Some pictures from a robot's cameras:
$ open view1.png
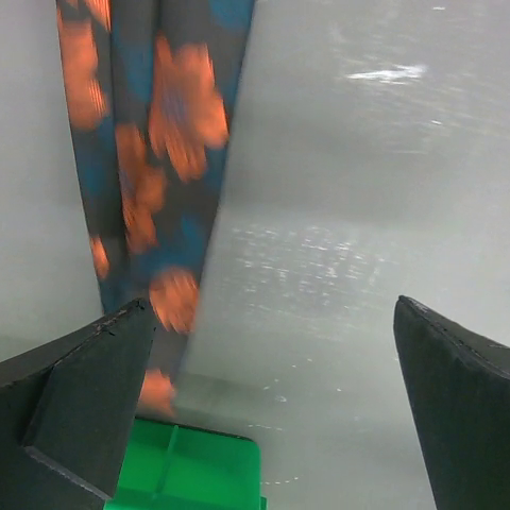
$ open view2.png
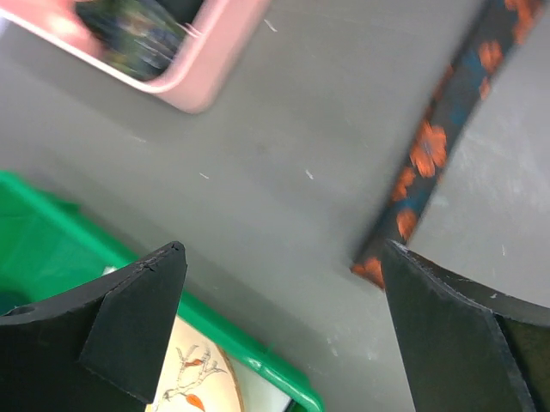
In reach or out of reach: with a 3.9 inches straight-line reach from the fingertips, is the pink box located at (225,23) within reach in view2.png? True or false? false
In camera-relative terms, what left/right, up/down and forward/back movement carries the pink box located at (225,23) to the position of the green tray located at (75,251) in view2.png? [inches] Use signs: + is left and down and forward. [6.8, 8.1, 2.8]
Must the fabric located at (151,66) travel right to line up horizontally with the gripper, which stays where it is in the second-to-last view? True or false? true
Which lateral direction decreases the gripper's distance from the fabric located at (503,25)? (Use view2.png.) right
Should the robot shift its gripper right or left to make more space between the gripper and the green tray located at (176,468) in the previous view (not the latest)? right
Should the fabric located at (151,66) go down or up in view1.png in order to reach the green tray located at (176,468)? down
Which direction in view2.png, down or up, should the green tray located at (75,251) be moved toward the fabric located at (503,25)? up
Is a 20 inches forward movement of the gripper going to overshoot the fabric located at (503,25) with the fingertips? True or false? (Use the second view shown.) true
